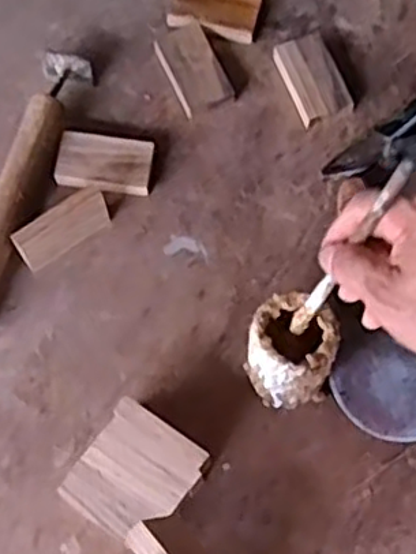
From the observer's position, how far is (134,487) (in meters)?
0.58

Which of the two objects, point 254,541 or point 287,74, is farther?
point 287,74

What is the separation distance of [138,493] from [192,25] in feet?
1.43

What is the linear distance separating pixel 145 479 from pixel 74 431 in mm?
90

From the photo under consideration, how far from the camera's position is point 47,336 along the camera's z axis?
676 mm

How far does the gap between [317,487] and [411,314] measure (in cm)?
24.7

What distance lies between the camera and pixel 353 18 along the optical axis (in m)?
0.80

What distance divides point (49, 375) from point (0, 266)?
0.324 ft

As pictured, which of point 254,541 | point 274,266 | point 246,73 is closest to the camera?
point 254,541

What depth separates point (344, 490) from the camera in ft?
2.04

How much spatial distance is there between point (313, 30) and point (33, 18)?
0.858 feet

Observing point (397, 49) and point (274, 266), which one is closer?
point (274, 266)

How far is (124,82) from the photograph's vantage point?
30.16 inches

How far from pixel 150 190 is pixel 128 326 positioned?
0.12 metres

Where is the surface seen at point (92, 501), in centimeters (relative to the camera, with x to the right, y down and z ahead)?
(-8.7, 16.8, 58.1)

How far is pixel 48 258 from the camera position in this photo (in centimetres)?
67.5

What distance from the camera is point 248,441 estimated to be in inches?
25.21

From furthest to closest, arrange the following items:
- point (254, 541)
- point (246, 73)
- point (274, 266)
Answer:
point (246, 73)
point (274, 266)
point (254, 541)

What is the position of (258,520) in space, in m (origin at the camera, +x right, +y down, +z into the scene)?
(0.040, 0.194, 0.612)

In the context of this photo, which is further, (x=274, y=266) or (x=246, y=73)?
(x=246, y=73)

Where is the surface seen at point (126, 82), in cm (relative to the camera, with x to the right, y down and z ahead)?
(-7.3, -17.2, 76.6)

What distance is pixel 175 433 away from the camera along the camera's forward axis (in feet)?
1.97

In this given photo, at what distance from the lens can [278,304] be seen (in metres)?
0.59
